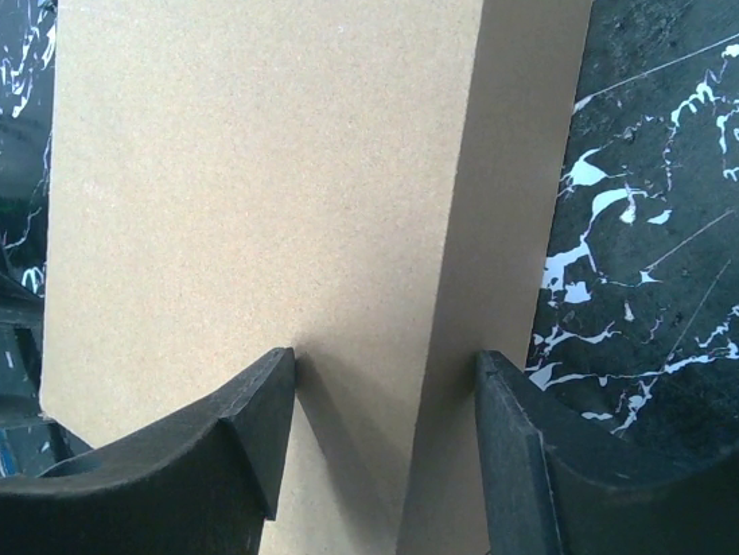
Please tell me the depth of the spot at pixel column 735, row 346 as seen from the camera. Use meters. ~0.139 meters
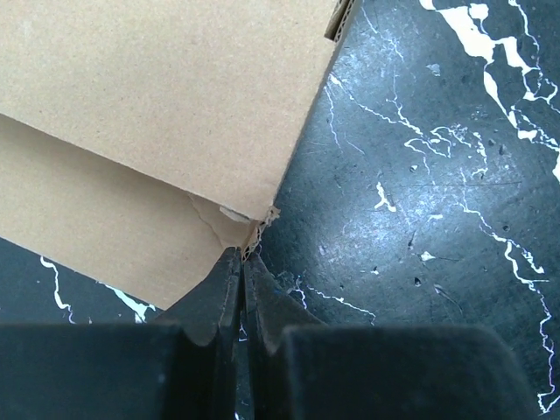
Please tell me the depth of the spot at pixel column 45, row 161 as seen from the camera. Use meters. ~0.172 meters
